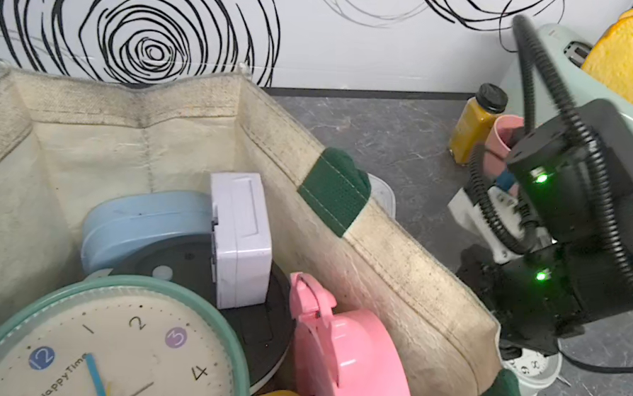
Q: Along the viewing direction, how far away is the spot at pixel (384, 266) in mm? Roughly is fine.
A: 272 mm.
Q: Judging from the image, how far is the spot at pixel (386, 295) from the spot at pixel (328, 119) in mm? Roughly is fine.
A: 414 mm.
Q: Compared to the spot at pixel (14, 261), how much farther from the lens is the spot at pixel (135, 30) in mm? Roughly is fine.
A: 343 mm.
